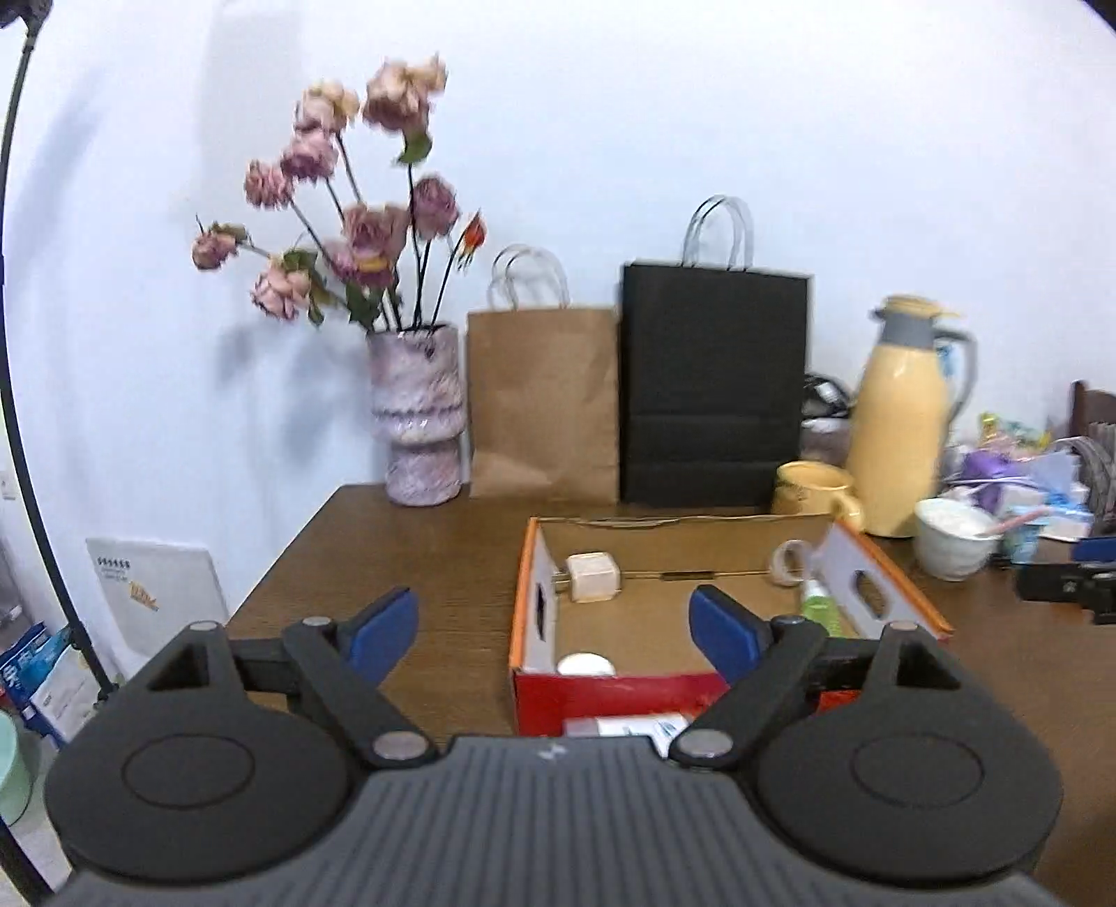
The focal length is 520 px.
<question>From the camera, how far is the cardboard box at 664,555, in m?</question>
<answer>0.522 meters</answer>
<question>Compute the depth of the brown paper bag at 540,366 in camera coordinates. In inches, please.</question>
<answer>27.3 inches</answer>
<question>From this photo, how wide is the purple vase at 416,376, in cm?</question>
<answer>12.1 centimeters</answer>
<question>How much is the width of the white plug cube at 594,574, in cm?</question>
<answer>4.7 centimeters</answer>
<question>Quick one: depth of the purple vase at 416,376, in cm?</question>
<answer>63.2 centimeters</answer>
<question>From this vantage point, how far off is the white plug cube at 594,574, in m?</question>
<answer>0.480 meters</answer>
